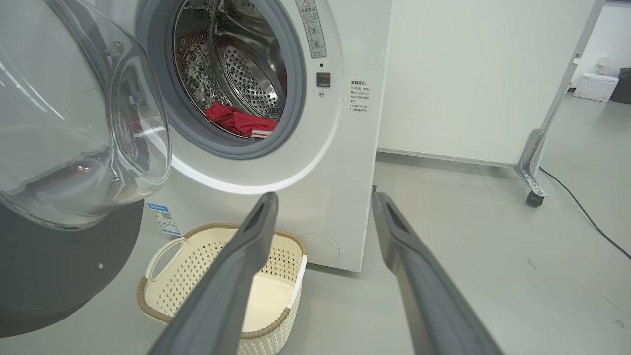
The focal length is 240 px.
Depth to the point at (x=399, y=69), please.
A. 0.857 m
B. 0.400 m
A

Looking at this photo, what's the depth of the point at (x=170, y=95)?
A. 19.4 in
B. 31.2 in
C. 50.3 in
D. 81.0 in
A

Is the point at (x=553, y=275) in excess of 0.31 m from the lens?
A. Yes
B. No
A

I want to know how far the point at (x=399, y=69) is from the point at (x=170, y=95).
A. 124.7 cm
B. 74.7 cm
B

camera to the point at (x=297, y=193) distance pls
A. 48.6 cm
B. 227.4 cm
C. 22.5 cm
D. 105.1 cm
A

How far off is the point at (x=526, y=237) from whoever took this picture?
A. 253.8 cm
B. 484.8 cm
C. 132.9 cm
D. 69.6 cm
D

